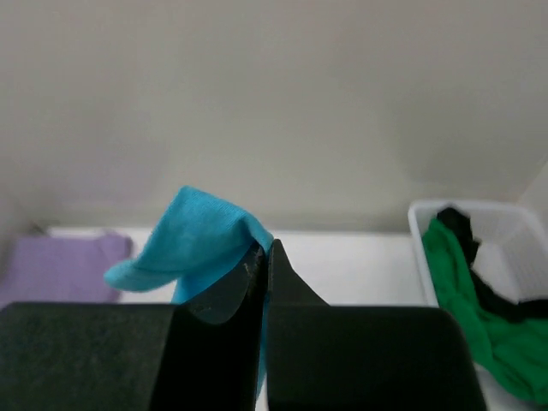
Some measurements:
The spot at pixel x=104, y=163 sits 69.2 centimeters from the camera.
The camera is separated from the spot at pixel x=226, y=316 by 6.9 centimeters.
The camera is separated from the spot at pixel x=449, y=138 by 61.0 centimeters.
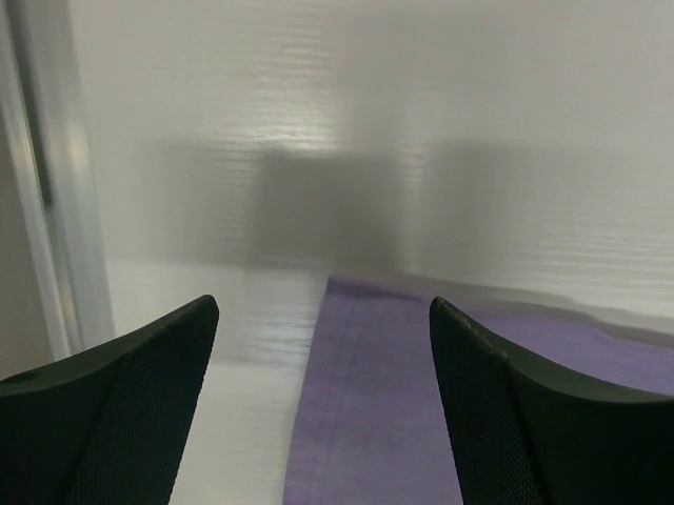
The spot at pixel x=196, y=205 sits 16.4 centimeters from the camera.
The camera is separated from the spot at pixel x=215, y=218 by 16.5 centimeters.
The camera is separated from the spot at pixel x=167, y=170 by 16.0 centimeters.
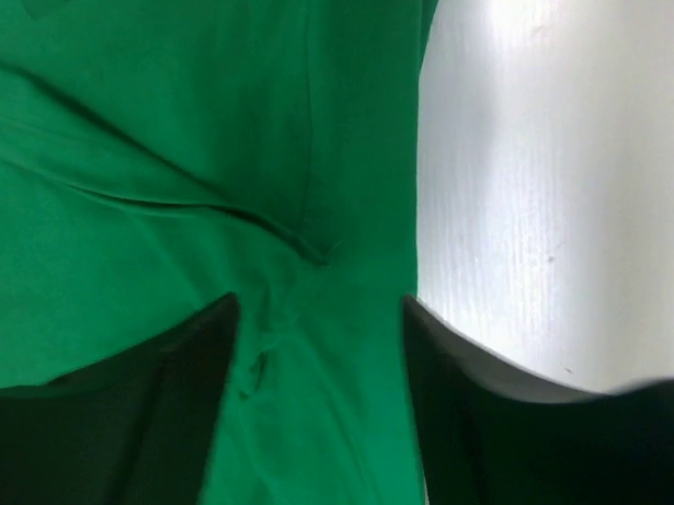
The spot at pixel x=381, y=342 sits 20.8 centimeters from the camera.
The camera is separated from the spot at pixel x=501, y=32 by 17.5 centimeters.
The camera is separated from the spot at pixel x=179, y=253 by 20.1 centimeters.
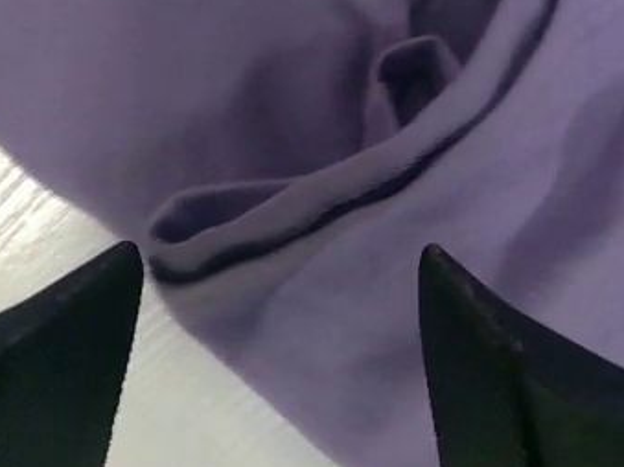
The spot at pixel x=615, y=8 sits 18.1 centimeters from the camera.
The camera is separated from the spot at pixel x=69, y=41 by 16.6 centimeters.
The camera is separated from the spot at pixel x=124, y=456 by 21.6 centimeters.
